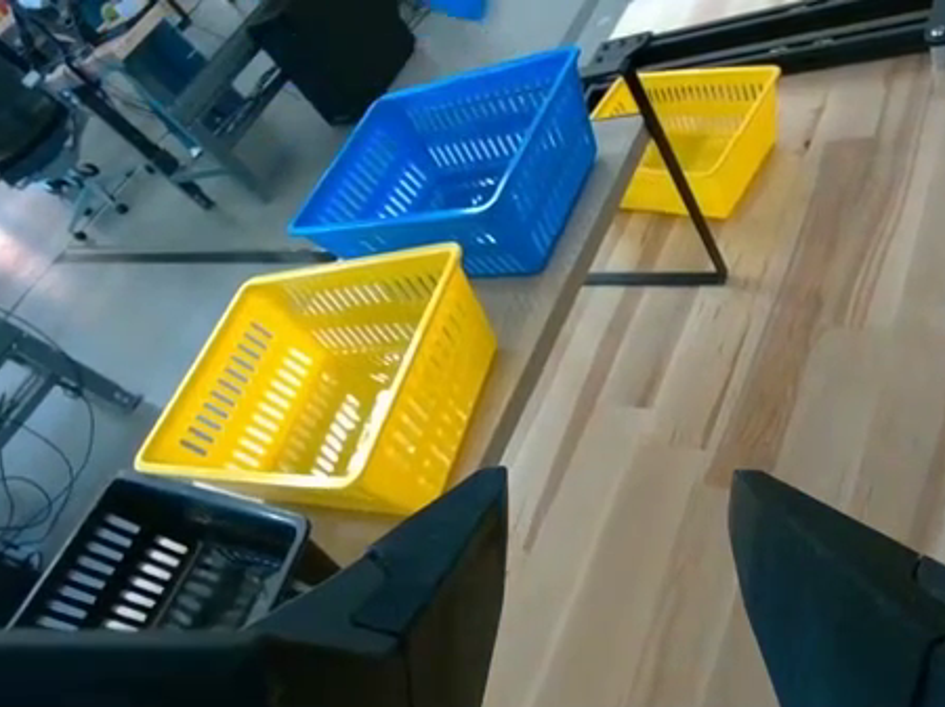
To push the black basket seen at x=179, y=554 out of the shot without it ever being centred, should the camera turn right or left?
right
If the robot kept only the left half of the image, would the part of the black basket seen at x=179, y=554 still be visible?
yes
